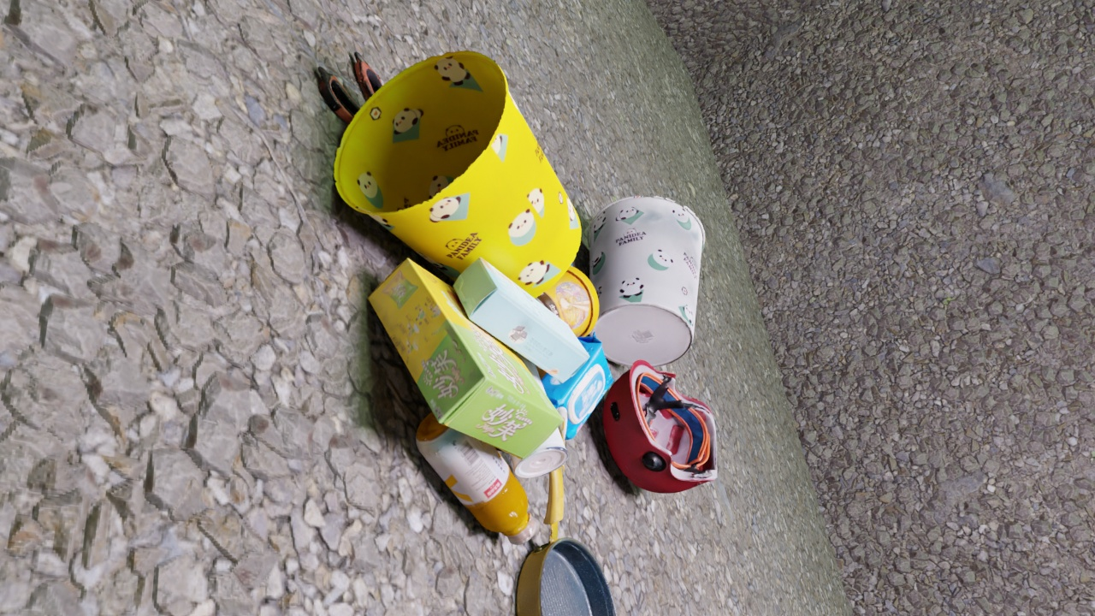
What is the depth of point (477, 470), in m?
0.860
